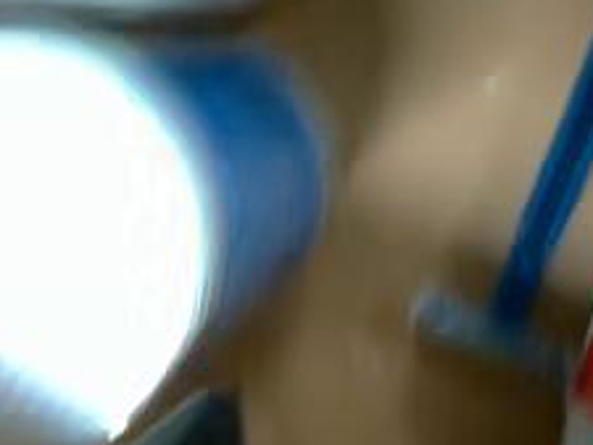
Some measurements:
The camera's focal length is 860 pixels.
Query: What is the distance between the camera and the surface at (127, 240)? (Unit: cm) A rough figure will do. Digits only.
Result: 17
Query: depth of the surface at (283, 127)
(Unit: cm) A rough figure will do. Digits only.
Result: 20
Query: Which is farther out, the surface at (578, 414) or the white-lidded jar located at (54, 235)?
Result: surface at (578, 414)
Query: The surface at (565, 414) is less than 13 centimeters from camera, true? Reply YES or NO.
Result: NO
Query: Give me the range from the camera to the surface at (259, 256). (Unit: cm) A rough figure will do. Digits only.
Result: 20
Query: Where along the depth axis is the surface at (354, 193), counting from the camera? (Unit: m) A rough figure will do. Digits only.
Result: 0.24
